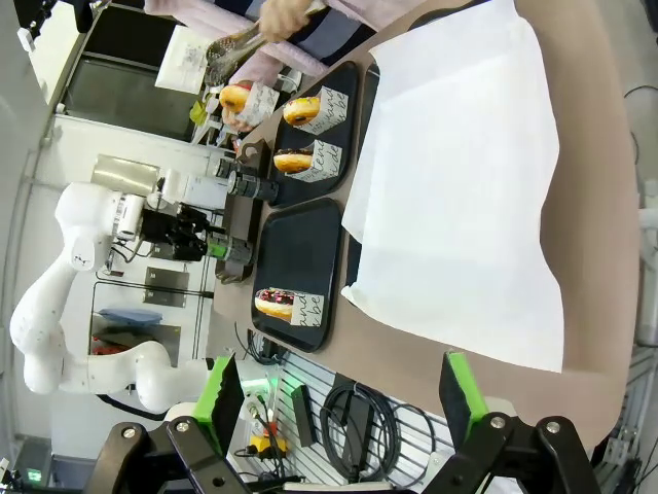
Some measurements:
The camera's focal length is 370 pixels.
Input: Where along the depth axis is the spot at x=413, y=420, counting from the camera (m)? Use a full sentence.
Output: The spot at x=413, y=420 has a depth from the camera of 0.601 metres.
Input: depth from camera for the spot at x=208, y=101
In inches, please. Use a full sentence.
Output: The depth of the spot at x=208, y=101 is 92.4 inches.
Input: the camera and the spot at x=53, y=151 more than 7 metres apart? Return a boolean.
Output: False
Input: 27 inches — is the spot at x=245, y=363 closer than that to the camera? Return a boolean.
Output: False
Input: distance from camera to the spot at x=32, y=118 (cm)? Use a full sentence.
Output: From where the picture was taken, the spot at x=32, y=118 is about 247.8 centimetres away.
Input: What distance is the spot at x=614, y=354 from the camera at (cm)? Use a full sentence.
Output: The depth of the spot at x=614, y=354 is 23.1 centimetres.
